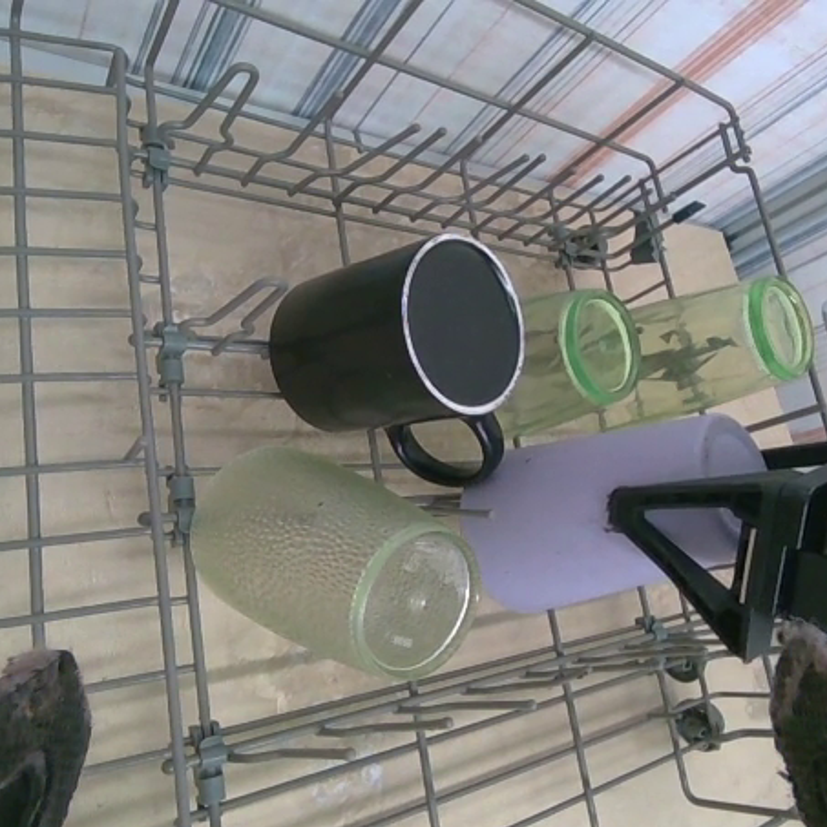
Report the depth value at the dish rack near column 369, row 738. 37.8 cm
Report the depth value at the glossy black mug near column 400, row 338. 28.6 cm
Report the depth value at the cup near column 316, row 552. 25.2 cm
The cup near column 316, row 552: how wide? 6.6 cm
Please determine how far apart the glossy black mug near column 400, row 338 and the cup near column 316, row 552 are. 9.2 cm
